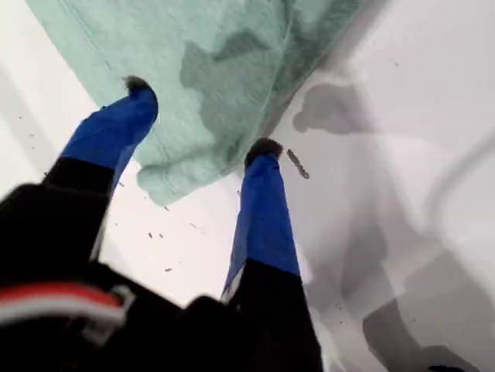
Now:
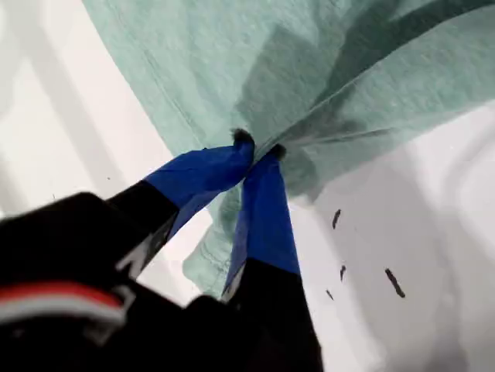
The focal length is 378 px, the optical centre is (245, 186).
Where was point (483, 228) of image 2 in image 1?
[364, 68]
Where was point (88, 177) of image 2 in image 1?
[5, 126]
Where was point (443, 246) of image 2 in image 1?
[332, 103]
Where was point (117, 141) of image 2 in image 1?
[20, 75]
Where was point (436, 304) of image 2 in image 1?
[340, 176]
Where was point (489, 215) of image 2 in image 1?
[367, 51]
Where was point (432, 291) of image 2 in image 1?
[333, 160]
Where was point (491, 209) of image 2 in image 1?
[367, 42]
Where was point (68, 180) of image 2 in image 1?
out of view
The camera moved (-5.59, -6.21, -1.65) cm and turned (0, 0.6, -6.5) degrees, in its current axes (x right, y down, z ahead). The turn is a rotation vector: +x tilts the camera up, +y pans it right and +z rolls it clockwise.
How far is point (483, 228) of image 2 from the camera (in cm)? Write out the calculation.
Same point in image 1: (364, 68)
Lens distortion: small
Without the rotation = (364, 68) rotated by (0, -0.6, 6.5) degrees = (372, 82)
Shift in y = 82 - 228 = -146 px
Pixels from centre = 82 - 186 = -104 px
Depth = (focal length * move down - pixels from centre * move ahead) / shift = (378 * (-6.21) - (-104) * (-1.65)) / (-146) = (-2347.38 - 171.6) / (-146) = -2518.98 / (-146) = 17.3 cm
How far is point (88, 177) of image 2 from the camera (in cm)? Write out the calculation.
Same point in image 1: (5, 126)
Lens distortion: small
Without the rotation = (5, 126) rotated by (0, -0.6, 6.5) degrees = (8, 98)
Shift in x = 8 - 88 = -80 px
Pixels from centre = 8 - 245 = -237 px
Depth = (focal length * move right - pixels from centre * move ahead) / shift = (378 * (-5.59) - (-237) * (-1.65)) / (-80) = (-2113.02 - 391.05) / (-80) = -2504.07 / (-80) = 31.3 cm
